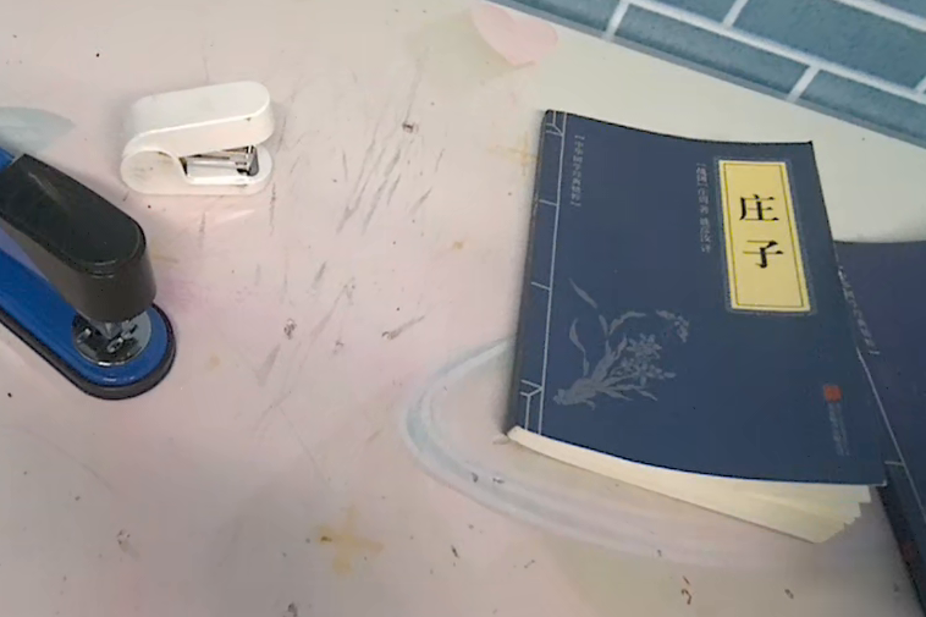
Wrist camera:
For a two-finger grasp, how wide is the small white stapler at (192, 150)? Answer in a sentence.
From the image, the width of the small white stapler at (192, 150) is estimated at 5.7 cm.
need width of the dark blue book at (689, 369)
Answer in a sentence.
Width-wise, the dark blue book at (689, 369) comes in at 13.1 cm.
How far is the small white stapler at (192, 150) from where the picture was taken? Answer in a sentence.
The z-distance from the camera to the small white stapler at (192, 150) is 34.3 cm.
